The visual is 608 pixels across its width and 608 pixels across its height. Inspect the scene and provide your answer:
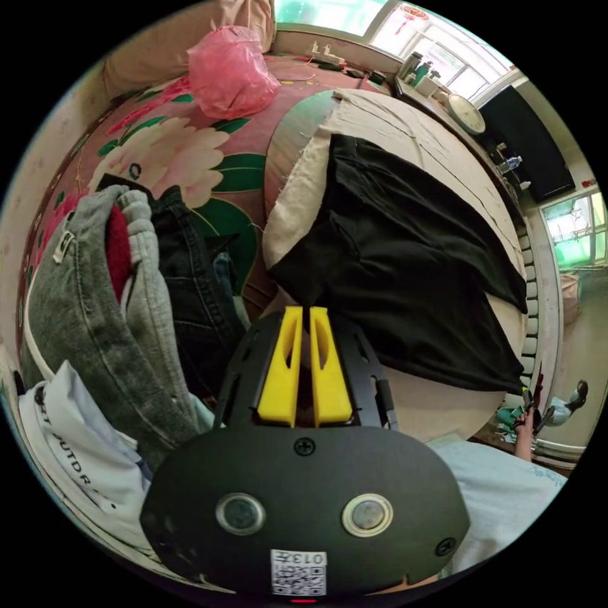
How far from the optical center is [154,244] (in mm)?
144

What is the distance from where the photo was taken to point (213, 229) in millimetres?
347

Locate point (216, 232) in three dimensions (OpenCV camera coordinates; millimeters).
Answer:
(-199, -169, 348)

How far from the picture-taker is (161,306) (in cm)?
14.4

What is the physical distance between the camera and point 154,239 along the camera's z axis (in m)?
0.148

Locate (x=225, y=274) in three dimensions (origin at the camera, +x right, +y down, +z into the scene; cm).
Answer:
(-13.4, -5.5, 27.4)

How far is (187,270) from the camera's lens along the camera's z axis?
0.183 meters

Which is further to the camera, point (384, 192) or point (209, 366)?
point (384, 192)

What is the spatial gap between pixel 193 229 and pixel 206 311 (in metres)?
0.136

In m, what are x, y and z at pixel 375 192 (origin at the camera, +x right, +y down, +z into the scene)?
(0.150, -0.248, 0.319)

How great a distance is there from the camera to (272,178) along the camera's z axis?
277mm

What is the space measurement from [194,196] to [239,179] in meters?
0.122

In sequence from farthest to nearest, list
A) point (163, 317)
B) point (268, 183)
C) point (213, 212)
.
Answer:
point (213, 212), point (268, 183), point (163, 317)

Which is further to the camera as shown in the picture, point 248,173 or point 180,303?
point 248,173

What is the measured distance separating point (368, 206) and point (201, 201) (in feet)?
1.262

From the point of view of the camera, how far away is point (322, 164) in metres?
0.297

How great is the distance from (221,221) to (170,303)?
0.279 metres

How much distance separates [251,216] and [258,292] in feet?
0.580

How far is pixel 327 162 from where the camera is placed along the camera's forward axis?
11.84 inches

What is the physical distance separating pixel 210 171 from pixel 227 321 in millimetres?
445

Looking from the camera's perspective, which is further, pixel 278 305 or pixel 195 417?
pixel 278 305

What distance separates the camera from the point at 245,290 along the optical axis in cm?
35.2

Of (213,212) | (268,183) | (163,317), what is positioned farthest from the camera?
(213,212)
